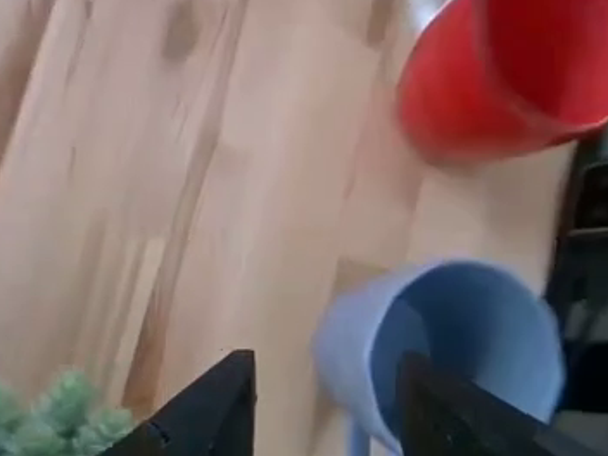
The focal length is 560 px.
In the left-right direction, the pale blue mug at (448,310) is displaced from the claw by 7.0 cm right.
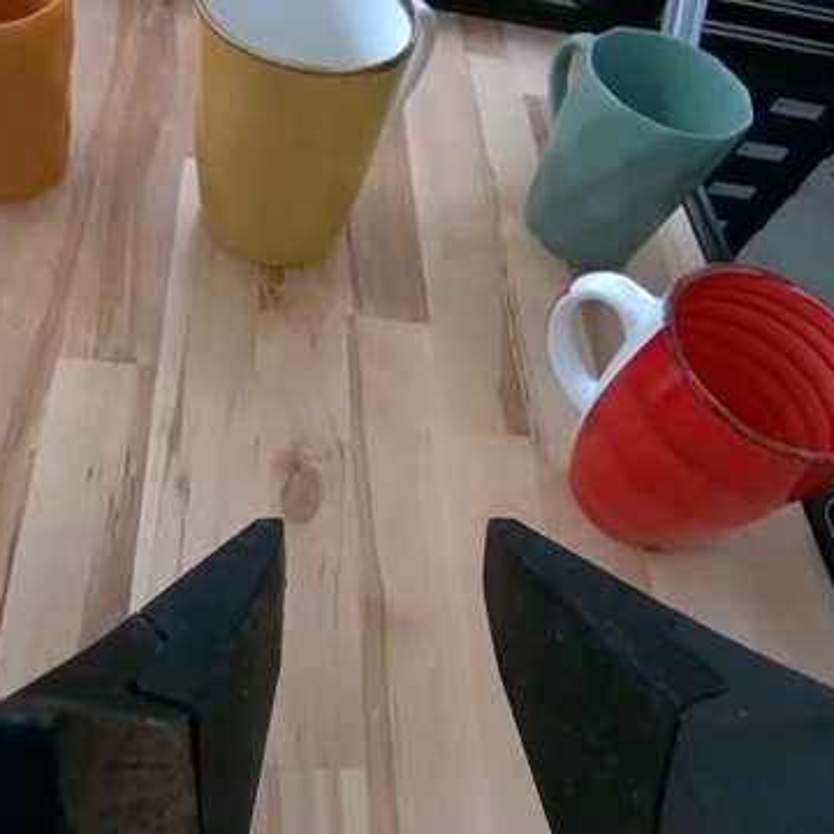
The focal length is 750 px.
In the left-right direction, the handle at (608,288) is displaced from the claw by 10.1 cm right.
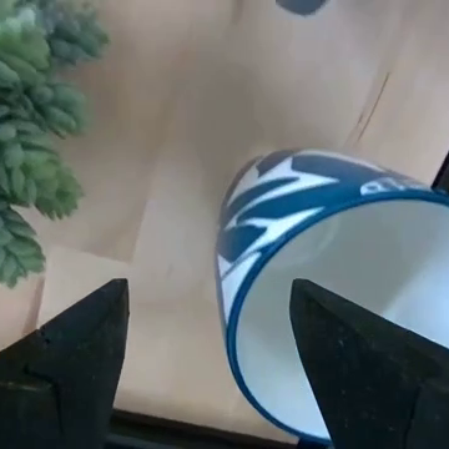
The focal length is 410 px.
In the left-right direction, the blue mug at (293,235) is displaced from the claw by 1.9 cm right.
